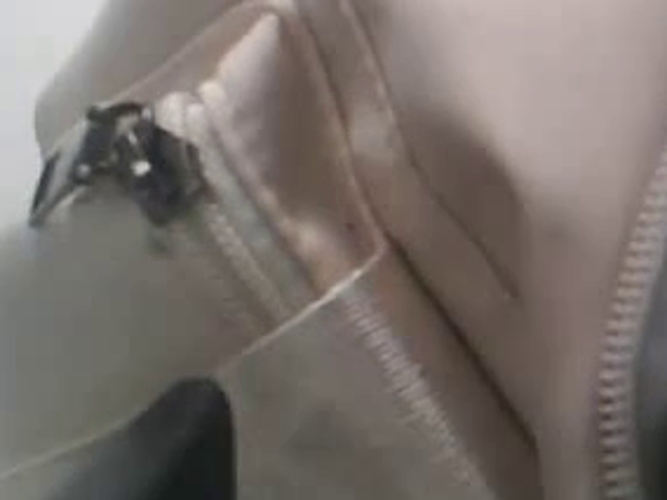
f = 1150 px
Prompt: Find the distance between the spot at pixel (x=179, y=451) and the camera.
Response: About 4.0 inches from the camera.

Prompt: Between the spot at pixel (x=358, y=90) and the long zip @ (x=656, y=250), how far is it?
Response: Best guess: 1.6 inches.

Prompt: What's the camera depth reading for the long zip @ (x=656, y=250)?
Response: I'd estimate 4.4 inches.

